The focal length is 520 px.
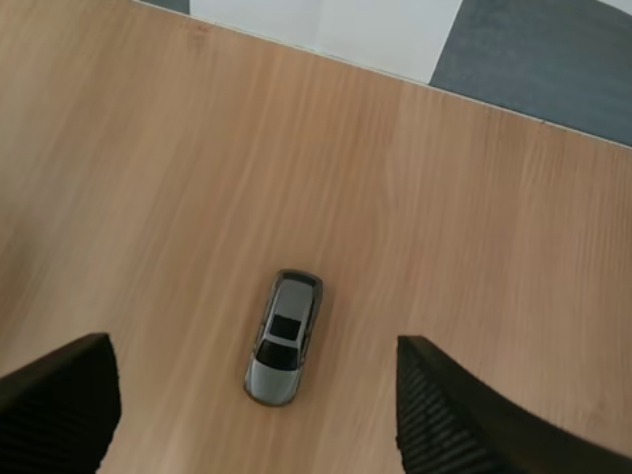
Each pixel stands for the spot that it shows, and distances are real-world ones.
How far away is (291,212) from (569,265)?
16.6 centimetres

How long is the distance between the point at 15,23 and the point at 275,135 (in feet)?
0.564

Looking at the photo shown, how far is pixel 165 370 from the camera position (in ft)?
0.860

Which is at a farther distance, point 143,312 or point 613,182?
point 613,182

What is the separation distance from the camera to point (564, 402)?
0.281 m

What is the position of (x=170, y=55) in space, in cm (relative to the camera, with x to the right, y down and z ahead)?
(-8.8, -11.1, 31.1)

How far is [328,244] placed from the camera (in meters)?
0.290

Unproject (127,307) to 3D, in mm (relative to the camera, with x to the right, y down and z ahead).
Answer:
(-97, 36, 268)

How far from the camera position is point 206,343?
0.879 feet

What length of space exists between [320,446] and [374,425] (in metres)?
0.029

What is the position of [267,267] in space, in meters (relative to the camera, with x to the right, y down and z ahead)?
(-0.026, 0.016, 0.283)

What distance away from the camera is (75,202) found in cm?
28.0

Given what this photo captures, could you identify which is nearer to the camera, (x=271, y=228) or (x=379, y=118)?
(x=271, y=228)

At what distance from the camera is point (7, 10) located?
30.6 centimetres

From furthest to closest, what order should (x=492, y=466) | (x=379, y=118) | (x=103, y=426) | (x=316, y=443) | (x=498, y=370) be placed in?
(x=379, y=118), (x=498, y=370), (x=316, y=443), (x=103, y=426), (x=492, y=466)

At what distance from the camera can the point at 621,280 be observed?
30.4 cm

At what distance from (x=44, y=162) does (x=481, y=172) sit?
25.2 cm

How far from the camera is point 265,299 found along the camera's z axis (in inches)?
10.93

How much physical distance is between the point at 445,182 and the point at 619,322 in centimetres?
12.7

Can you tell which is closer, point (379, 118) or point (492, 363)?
point (492, 363)

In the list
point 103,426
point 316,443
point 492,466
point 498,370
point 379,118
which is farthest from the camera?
point 379,118

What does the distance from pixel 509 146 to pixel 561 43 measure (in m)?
0.065

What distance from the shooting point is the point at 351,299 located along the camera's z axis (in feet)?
0.929
